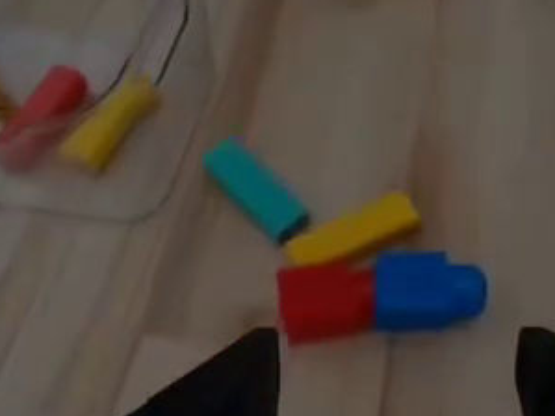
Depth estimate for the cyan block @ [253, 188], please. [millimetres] It's about 364 mm away.
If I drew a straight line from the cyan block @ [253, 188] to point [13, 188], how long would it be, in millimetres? The distance is about 159 mm.
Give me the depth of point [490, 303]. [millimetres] 318 mm.
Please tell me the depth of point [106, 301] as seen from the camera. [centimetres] Maybe 35.3 cm.
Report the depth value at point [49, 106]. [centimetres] Estimated at 42.0 cm.
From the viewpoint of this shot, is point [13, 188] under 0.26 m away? No
